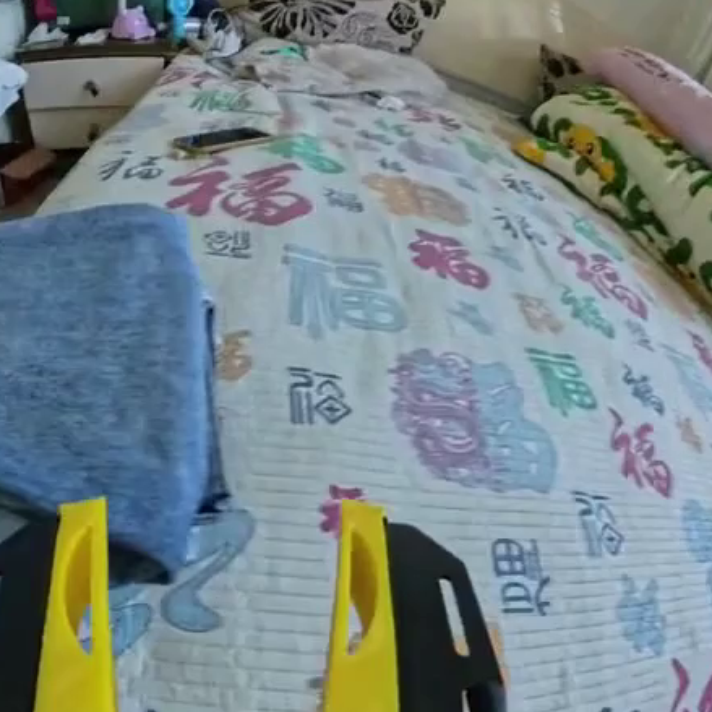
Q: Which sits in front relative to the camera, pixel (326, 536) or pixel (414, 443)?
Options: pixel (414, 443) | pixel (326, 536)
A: pixel (326, 536)
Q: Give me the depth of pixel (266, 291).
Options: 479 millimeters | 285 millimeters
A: 479 millimeters
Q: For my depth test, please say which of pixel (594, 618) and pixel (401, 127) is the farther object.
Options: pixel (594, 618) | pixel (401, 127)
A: pixel (401, 127)
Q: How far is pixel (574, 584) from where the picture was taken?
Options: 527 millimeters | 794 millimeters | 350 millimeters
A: 350 millimeters
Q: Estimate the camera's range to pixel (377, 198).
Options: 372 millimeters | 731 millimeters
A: 731 millimeters
